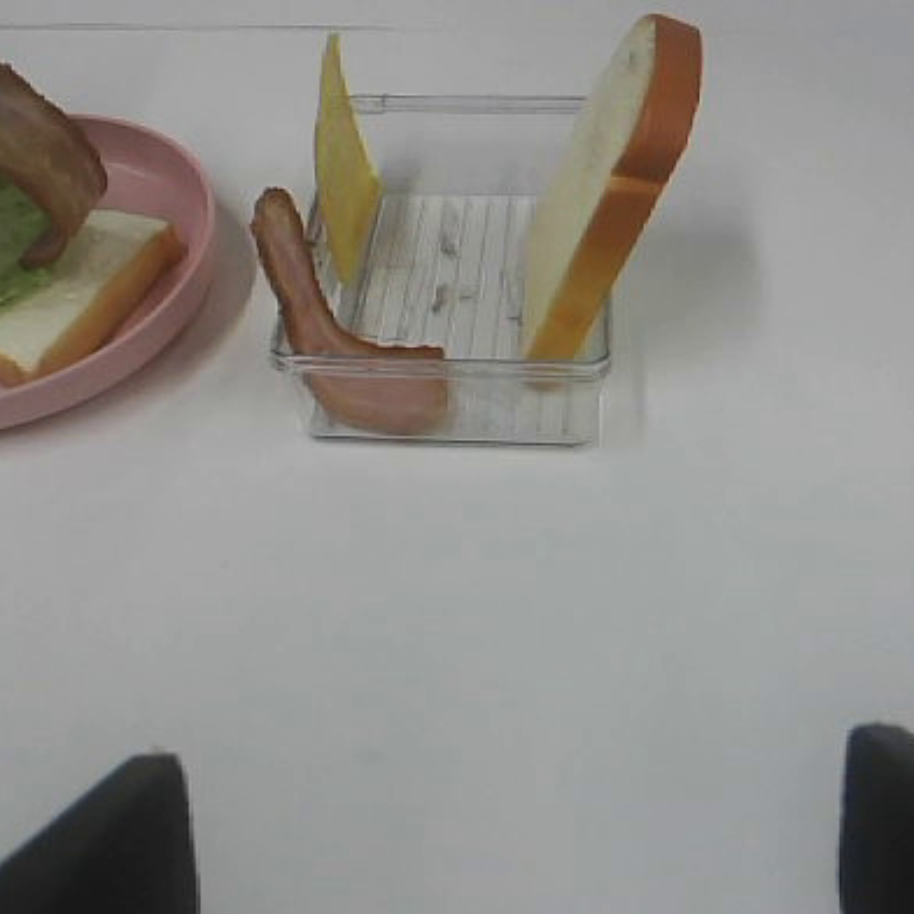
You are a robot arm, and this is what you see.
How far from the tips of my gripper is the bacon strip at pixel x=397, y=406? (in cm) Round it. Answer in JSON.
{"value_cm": 36}
